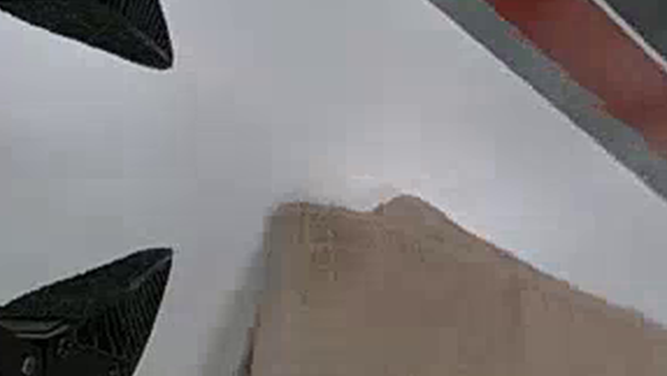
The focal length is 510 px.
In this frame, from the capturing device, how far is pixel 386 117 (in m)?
0.44

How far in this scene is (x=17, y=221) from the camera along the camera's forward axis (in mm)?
280

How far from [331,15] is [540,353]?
1.132ft

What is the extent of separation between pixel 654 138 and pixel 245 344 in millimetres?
2920

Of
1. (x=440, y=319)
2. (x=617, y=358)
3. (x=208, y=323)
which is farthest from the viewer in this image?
(x=617, y=358)

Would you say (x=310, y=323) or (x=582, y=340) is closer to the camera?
(x=310, y=323)

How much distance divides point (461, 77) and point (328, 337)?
304 mm

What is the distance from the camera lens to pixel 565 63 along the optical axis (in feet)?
7.72

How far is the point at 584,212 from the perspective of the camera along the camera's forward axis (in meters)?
0.54

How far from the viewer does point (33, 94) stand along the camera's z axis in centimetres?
30.3

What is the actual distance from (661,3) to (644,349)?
399.1 centimetres

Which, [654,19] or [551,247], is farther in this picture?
[654,19]

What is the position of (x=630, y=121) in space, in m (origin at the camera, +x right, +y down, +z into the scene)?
(1.550, -0.344, 2.524)

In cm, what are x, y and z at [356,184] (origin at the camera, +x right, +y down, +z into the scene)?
(1.9, -0.3, 39.9)

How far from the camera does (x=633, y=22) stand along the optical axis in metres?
3.08

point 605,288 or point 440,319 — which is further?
point 605,288

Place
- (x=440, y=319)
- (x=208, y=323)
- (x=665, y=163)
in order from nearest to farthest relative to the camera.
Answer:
(x=208, y=323) < (x=440, y=319) < (x=665, y=163)

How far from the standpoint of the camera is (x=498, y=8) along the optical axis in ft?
7.20

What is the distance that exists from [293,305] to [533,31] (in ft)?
7.66

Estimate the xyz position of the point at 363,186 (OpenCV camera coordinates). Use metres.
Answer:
(0.025, -0.001, 0.401)

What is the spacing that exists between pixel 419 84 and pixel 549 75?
201.5 cm

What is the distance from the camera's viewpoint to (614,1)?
119.84 inches

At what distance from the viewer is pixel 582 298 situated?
1.573 ft
